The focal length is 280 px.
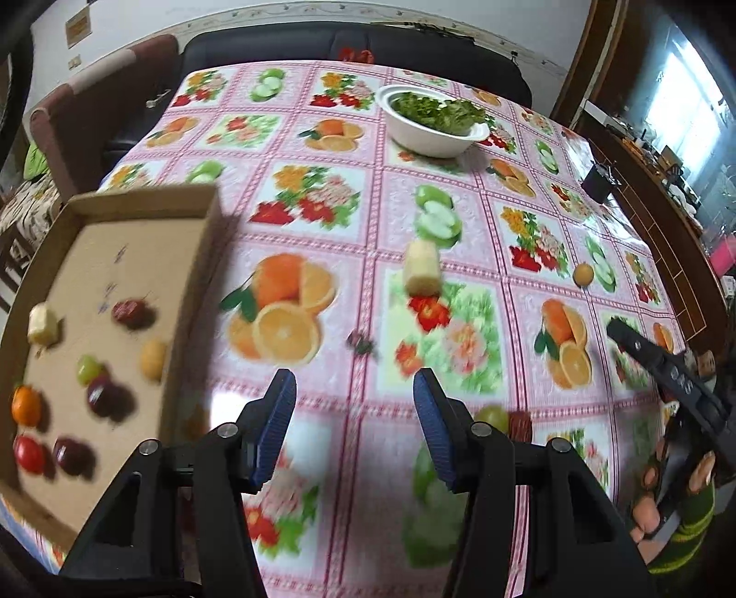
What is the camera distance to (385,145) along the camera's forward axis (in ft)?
1.031

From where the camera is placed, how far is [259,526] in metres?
0.118

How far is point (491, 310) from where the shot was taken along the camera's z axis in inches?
8.29

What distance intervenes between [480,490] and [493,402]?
14.1cm

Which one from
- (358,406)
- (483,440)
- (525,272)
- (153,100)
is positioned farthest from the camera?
(153,100)

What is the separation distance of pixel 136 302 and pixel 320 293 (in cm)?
13.6

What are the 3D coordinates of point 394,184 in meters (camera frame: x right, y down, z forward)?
(0.041, -0.120, 0.271)

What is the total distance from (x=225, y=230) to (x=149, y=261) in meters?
0.073

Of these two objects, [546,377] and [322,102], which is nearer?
[546,377]

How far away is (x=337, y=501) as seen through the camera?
0.133 meters

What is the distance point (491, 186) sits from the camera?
0.978 ft

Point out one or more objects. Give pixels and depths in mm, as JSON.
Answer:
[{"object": "flowered tablecloth", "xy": [322, 152], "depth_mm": 290}]

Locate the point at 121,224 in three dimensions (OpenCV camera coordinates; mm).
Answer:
(-234, -77, 206)

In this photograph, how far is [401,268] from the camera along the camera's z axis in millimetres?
221

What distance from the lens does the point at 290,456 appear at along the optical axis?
14.4 cm

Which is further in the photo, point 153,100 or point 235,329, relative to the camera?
point 153,100

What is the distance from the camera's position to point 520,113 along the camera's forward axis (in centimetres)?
39.2

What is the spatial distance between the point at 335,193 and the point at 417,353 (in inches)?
6.45
